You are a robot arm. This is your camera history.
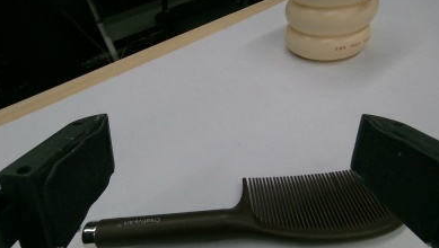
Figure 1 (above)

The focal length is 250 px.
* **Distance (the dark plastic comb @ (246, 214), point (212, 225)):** 2.3 cm.
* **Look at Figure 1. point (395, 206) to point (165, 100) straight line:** 24.7 cm.
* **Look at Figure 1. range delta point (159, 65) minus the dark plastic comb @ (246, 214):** 19.4 cm.
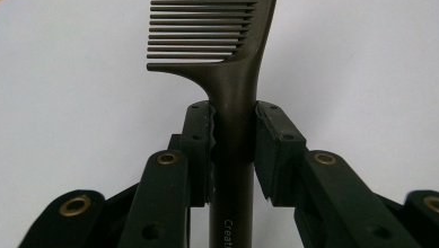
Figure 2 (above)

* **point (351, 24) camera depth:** 18.4 cm.
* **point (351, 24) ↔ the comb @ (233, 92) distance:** 14.4 cm.
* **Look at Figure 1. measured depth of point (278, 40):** 36.7 cm.
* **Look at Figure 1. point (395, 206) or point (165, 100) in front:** Point (395, 206).
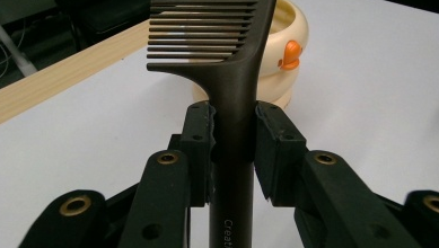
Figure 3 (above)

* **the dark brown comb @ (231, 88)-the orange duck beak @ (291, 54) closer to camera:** The dark brown comb.
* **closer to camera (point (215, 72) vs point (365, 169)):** Point (215, 72).
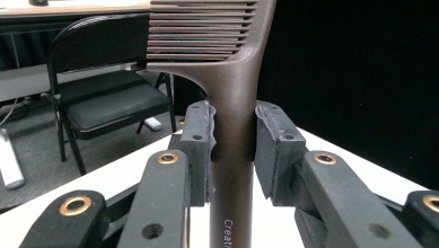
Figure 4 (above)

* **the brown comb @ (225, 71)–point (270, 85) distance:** 110.7 cm.
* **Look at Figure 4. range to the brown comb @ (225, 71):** 9.5 cm.
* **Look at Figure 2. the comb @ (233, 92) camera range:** 9.6 cm.
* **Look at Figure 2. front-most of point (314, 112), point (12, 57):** Point (314, 112).
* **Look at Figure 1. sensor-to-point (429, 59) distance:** 28.0 cm.
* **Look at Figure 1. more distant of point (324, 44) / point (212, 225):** Point (324, 44).
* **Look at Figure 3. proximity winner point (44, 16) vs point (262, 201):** Point (262, 201).
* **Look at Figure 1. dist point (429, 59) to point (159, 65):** 33.5 cm.
